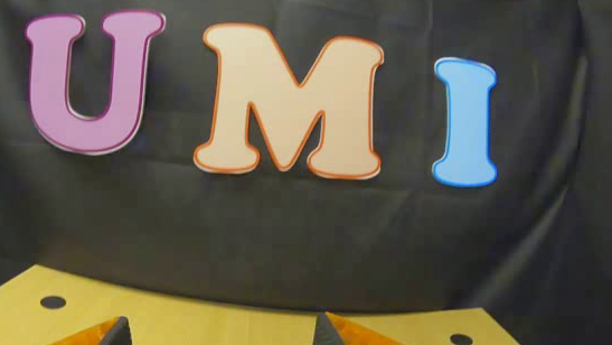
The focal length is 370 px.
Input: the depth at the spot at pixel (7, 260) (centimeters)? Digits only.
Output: 59.6
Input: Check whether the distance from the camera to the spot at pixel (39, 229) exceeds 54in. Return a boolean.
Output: False
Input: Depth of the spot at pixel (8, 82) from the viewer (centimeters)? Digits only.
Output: 50.9
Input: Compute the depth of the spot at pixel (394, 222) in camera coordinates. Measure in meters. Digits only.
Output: 0.650
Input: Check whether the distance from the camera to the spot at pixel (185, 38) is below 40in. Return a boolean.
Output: True
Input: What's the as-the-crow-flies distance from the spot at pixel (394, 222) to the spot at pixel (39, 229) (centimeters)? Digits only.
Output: 71.8
